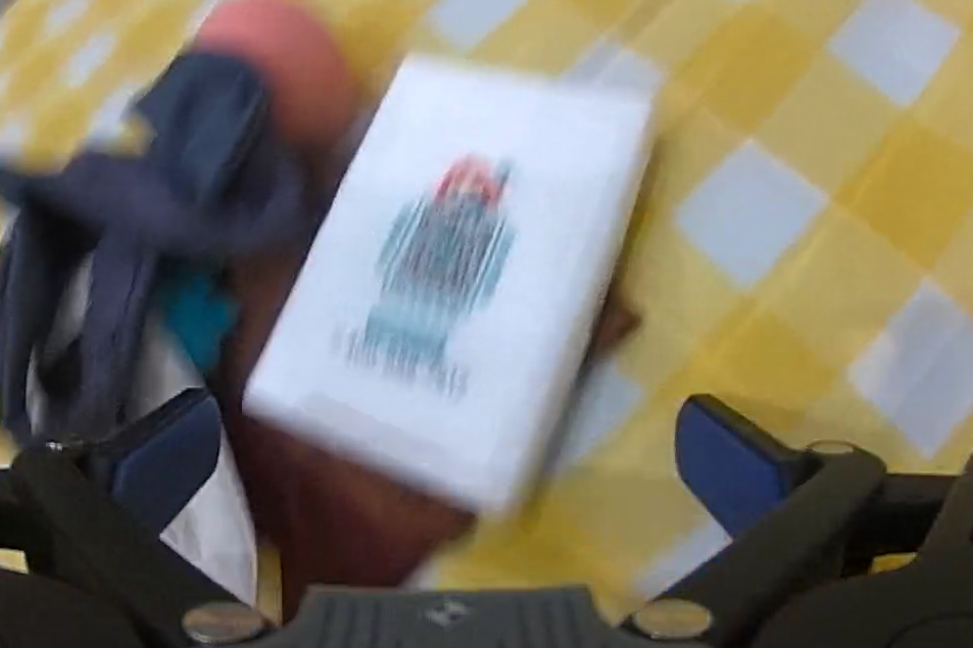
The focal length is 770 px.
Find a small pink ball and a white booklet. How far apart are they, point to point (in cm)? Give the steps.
Small pink ball: at (272, 32), depth ≈ 18.5 cm
White booklet: at (425, 350), depth ≈ 14.9 cm
Offset across the image ≈ 8.3 cm
Depth offset = 18.5 − 14.9 = 3.6 cm
Straight-line distance = √(offset across the image² + depth offset²) = √(8.3² + 3.6²) = 9.0 cm
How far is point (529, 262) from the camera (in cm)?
15.2
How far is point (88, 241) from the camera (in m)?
0.183
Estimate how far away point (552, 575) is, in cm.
14.2
